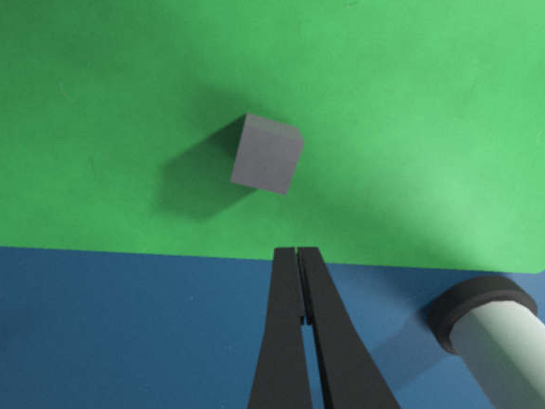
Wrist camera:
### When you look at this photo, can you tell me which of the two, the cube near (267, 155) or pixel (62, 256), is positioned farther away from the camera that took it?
Pixel (62, 256)

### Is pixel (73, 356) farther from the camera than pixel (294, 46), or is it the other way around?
Pixel (73, 356)

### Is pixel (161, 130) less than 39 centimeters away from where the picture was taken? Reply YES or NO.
YES

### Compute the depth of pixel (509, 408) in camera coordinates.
19.7 centimeters

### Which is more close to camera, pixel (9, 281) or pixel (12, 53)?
Pixel (12, 53)

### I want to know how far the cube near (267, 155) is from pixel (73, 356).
29.5 centimeters

